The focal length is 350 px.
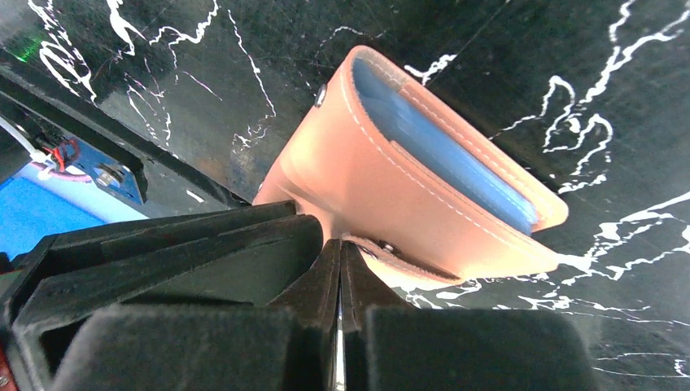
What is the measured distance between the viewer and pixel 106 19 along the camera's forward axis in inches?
4.74

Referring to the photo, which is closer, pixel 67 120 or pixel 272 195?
pixel 272 195

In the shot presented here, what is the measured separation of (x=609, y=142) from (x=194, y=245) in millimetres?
110

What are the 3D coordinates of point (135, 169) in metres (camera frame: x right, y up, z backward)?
(-0.137, 0.019, -0.229)

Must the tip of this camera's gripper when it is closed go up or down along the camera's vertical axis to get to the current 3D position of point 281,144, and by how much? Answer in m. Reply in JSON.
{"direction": "up", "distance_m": 0.040}

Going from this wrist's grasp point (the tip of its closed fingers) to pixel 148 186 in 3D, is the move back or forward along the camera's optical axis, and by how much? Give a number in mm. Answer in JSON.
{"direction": "forward", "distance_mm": 113}

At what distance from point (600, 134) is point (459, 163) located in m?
0.031

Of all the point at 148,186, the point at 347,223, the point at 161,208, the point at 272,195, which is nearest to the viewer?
the point at 347,223

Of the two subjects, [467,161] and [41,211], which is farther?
[41,211]

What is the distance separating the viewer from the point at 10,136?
0.219 metres

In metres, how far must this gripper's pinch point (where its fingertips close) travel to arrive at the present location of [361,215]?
0.036

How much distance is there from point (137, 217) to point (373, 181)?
0.330 metres

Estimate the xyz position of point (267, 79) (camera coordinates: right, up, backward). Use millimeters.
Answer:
(-25, 37, -110)

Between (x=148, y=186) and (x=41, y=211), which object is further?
(x=41, y=211)

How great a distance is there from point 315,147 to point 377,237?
39 mm

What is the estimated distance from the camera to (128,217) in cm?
35.9

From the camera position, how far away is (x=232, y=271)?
10.5 centimetres

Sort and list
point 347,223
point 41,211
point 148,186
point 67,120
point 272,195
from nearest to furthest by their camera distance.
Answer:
point 347,223 < point 272,195 < point 67,120 < point 148,186 < point 41,211

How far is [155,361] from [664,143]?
0.323ft

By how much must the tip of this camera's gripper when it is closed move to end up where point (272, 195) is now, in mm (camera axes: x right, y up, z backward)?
(-29, 21, -1)

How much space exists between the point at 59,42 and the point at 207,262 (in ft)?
0.410

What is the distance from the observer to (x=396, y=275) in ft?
0.456

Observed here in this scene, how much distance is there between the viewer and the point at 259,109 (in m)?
0.124

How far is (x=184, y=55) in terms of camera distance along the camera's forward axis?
0.118 metres

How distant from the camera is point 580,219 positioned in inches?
3.97

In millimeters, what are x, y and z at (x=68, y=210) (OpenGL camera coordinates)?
(-339, -14, -427)

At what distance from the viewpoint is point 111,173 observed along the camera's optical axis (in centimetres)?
24.1
